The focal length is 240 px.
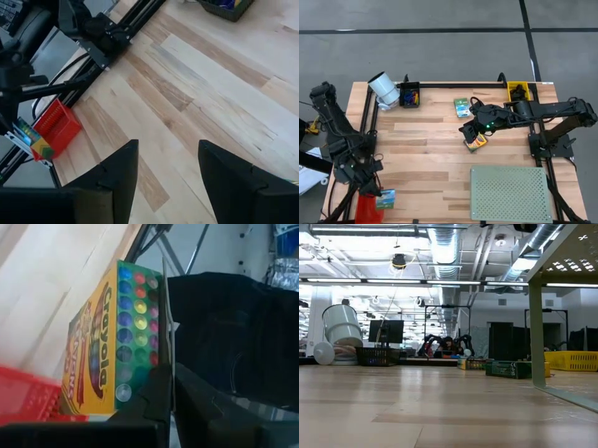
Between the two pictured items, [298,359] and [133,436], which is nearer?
[133,436]

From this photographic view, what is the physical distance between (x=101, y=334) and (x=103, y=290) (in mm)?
25

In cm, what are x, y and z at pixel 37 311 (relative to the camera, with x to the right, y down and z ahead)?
(-11.7, -2.6, 24.5)

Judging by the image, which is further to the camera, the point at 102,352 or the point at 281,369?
the point at 281,369

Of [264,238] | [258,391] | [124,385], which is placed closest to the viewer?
[124,385]

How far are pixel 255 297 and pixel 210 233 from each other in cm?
205.2

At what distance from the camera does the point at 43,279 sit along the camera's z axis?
0.800ft

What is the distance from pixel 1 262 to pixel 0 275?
11 millimetres

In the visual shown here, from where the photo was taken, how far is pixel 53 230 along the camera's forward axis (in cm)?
24.2

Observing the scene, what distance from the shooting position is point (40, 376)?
0.26 m

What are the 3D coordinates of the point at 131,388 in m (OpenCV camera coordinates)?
(-0.007, 0.022, 0.096)

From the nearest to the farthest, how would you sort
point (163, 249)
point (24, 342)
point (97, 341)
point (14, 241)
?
point (97, 341) < point (14, 241) < point (24, 342) < point (163, 249)

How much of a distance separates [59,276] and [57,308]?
0.04 m

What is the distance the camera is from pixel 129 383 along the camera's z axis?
96 millimetres

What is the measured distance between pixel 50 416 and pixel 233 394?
0.55 m

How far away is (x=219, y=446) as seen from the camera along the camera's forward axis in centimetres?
5.2

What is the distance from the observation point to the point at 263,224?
3359 mm

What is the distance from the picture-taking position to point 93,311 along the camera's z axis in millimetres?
134

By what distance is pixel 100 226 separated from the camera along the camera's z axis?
0.29m

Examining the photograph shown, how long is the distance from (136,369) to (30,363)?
0.19 metres

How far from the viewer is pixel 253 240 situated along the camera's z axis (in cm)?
343.1

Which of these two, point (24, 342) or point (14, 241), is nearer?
point (14, 241)

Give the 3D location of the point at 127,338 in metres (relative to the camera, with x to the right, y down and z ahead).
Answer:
(-0.009, 0.001, 0.101)
